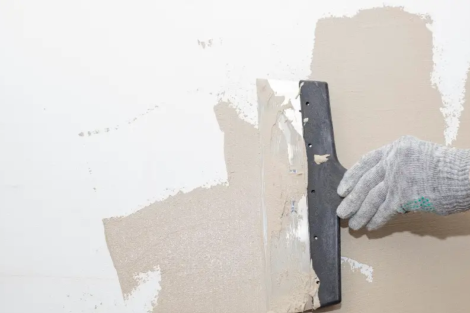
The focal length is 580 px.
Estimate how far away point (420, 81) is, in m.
0.957
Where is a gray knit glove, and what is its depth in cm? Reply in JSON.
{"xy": [407, 183], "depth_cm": 83.1}
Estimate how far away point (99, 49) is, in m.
0.884
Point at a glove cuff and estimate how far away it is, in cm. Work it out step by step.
Position in the image: (457, 181)
Endpoints: (456, 148), (458, 212)
Apparent size = √((458 − 456)² + (212 − 148)²) = 64 px
True size ≈ 9.0 cm
Depth = focal length × true size ÷ apparent size = 580 × 9.0 ÷ 64 = 81.6 cm
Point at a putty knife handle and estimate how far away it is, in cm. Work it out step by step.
Position in the image: (322, 189)
Endpoints: (315, 82), (331, 304)
Apparent size = √((331 − 315)² + (304 − 82)²) = 223 px
True size ≈ 33.3 cm
Depth = focal length × true size ÷ apparent size = 580 × 33.3 ÷ 223 = 86.6 cm
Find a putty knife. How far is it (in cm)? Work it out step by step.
Position in the image: (288, 194)
Endpoints: (294, 83), (303, 310)
Apparent size = √((303 − 294)² + (310 − 83)²) = 227 px
True size ≈ 34.0 cm
Depth = focal length × true size ÷ apparent size = 580 × 34.0 ÷ 227 = 86.9 cm
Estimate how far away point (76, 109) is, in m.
0.872
